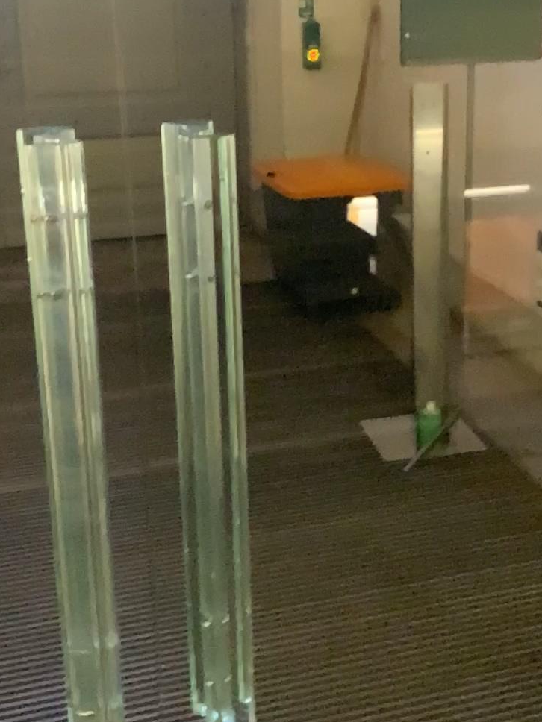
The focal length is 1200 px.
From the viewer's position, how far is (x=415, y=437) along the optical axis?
4.39m

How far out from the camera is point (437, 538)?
12.5 feet

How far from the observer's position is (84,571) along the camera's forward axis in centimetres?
213

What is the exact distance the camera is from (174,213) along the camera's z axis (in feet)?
6.45

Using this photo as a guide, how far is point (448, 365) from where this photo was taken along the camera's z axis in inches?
178

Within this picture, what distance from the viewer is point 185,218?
6.44 feet

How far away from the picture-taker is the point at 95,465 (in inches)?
82.3

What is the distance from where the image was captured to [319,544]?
12.5 feet

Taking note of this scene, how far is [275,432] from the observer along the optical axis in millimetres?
4629
